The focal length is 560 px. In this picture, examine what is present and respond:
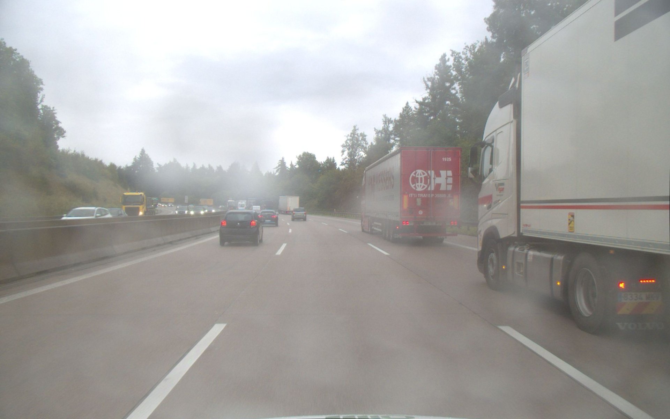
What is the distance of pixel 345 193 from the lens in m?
22.4

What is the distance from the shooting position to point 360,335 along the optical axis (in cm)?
692

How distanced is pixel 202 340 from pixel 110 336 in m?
1.23

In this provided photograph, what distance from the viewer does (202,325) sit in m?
7.53

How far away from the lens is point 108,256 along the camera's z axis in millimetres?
17042

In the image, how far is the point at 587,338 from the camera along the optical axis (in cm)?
598

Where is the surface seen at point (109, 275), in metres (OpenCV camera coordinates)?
(-5.37, 1.53, 13.12)

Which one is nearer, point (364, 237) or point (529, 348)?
point (529, 348)

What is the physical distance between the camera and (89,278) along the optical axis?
12.6 metres

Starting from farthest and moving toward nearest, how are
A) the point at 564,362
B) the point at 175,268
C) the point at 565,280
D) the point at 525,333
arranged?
the point at 175,268 > the point at 525,333 > the point at 565,280 > the point at 564,362

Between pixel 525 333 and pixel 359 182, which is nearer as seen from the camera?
pixel 525 333

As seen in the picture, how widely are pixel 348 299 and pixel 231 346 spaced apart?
12.0 ft

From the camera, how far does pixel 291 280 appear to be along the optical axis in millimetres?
12040

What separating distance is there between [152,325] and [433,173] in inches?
643

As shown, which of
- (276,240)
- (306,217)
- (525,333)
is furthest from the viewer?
(306,217)

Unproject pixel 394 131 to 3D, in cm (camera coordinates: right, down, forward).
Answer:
(216, -282, 2241)

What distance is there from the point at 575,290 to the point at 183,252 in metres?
16.1

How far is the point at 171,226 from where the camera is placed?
25.5 metres

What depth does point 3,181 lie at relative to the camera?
65253 mm

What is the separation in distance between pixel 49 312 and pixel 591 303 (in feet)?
24.5

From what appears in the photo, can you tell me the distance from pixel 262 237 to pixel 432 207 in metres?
6.80

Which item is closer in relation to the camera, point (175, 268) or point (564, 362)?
point (564, 362)

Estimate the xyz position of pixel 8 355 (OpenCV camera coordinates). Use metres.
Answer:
(-3.46, 1.48, 5.87)
